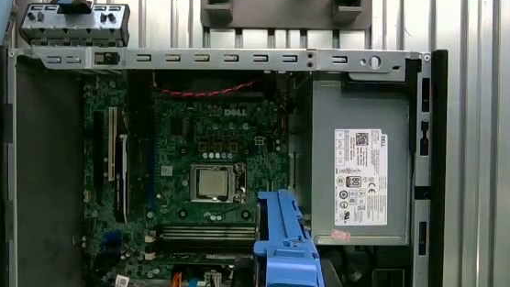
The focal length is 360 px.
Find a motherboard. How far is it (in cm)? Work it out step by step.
Location: (180, 162)
Endpoints: (84, 176), (288, 174)
Size in pixels = √((288 − 84)² + (176 − 174)²) = 204 px
True size ≈ 24.2 cm
Distance = focal length × true size ÷ size in pixels = 360 × 24.2 ÷ 204 = 42.7 cm
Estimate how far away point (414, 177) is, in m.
0.282
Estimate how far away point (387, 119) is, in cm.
28.8
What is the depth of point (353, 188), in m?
0.290
